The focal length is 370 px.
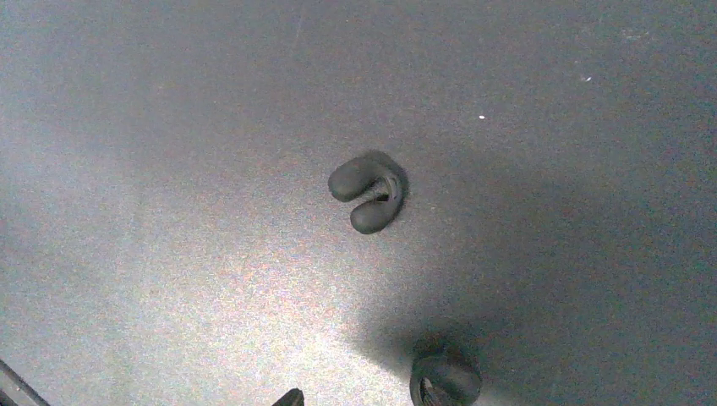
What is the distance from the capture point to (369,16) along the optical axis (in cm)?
13.9

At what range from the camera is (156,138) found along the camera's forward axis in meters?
0.166

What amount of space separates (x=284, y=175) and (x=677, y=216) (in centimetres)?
13.1

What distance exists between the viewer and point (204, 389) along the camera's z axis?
6.02 inches

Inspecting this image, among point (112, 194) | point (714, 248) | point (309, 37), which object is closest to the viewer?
point (714, 248)

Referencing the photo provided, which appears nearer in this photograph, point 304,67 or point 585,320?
point 585,320

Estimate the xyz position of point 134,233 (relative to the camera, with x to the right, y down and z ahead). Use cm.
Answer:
(-10.2, 1.4, 16.7)

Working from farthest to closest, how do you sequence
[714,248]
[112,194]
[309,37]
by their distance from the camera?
[112,194] → [309,37] → [714,248]

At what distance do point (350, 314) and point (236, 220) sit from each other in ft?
0.199

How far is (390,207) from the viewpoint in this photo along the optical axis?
12.7cm

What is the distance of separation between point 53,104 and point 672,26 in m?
0.263

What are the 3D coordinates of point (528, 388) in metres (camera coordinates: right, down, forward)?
(0.056, 0.060, 0.117)

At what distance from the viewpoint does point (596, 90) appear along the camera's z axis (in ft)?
0.378

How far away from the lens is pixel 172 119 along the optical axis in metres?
0.164

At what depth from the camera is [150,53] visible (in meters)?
0.169

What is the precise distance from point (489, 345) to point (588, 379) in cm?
3.0

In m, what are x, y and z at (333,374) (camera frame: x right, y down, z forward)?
(-0.008, 0.064, 0.137)

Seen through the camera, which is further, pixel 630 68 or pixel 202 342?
pixel 202 342

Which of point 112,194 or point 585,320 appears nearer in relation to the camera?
point 585,320

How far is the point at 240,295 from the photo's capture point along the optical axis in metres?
0.150

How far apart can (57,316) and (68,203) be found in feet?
0.186

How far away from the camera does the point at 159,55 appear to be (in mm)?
168
